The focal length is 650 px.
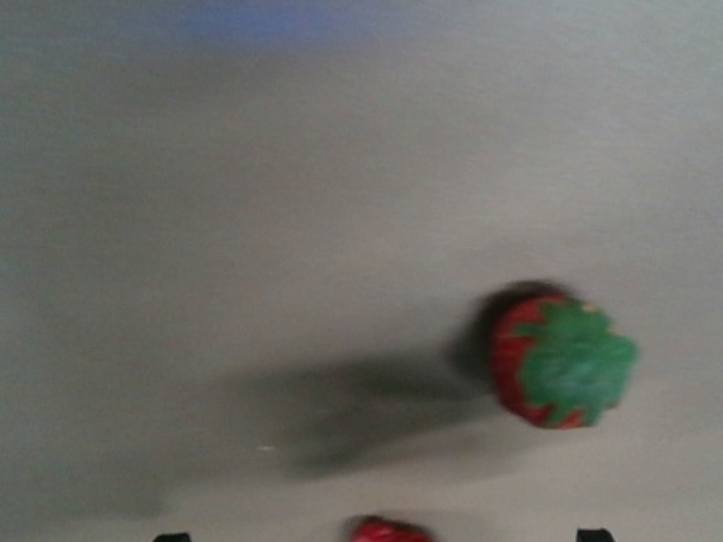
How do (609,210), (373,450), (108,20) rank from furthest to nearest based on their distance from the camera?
(373,450) > (609,210) > (108,20)

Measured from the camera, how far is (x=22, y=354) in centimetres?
15.4

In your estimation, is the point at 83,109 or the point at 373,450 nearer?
the point at 83,109

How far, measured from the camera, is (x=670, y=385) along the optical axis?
169mm

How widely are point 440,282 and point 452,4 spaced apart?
59 millimetres

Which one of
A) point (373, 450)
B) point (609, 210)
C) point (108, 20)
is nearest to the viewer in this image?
point (108, 20)

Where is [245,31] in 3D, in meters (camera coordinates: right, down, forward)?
(-0.020, -0.043, 0.120)

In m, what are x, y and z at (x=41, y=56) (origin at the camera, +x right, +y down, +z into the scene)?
(-0.056, -0.037, 0.121)

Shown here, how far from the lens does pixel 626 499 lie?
19.3cm

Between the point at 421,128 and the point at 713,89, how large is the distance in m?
0.06

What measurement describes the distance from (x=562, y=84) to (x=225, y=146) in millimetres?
67

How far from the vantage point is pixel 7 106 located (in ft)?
0.41

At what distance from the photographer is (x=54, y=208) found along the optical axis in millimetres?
136

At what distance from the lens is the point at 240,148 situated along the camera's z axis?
13.1 centimetres

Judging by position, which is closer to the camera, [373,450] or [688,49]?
[688,49]

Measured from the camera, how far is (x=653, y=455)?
183 millimetres

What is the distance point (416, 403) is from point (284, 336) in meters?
0.04

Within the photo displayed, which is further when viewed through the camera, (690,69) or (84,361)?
(84,361)

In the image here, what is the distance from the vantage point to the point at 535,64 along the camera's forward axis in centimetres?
12.5

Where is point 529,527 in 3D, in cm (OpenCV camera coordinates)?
(5.3, 8.1, 19.7)

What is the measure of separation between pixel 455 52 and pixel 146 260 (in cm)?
7.7

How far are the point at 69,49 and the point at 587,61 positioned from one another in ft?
0.31

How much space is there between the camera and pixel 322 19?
4.71 inches
